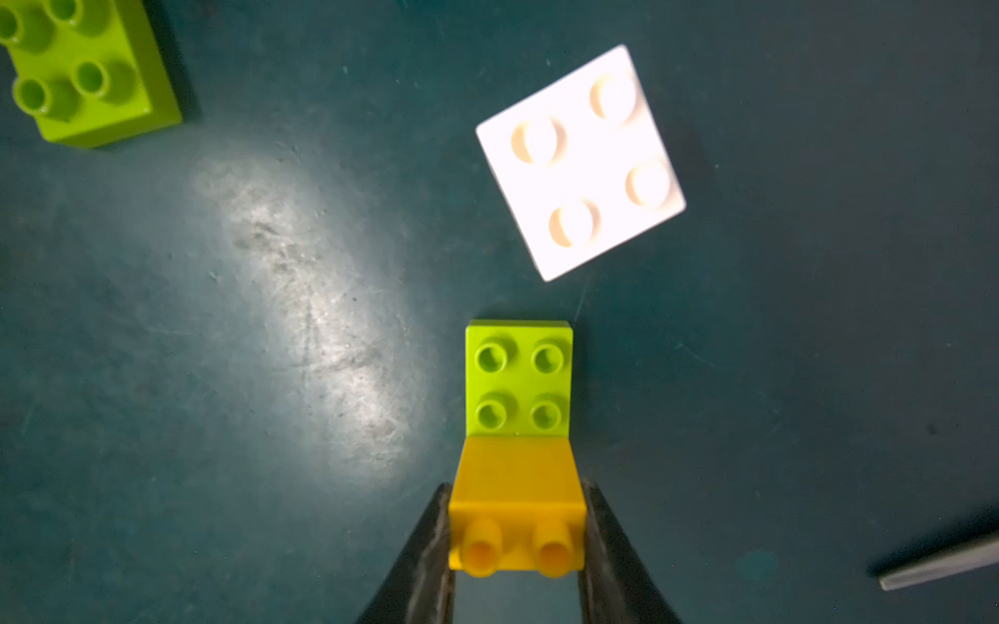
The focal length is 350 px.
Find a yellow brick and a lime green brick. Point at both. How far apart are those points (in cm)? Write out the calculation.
Yellow brick: pixel (518, 505), depth: about 7.9 cm
Lime green brick: pixel (518, 354), depth: about 10.4 cm
Gap across the image: about 2.9 cm
Depth gap = 10.4 - 7.9 = 2.5 cm
Distance = sqrt(gap across the image^2 + depth gap^2) = sqrt(2.9^2 + 2.5^2) = 3.8 cm
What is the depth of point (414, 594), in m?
0.065
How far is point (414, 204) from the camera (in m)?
0.109
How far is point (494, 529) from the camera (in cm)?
7.8
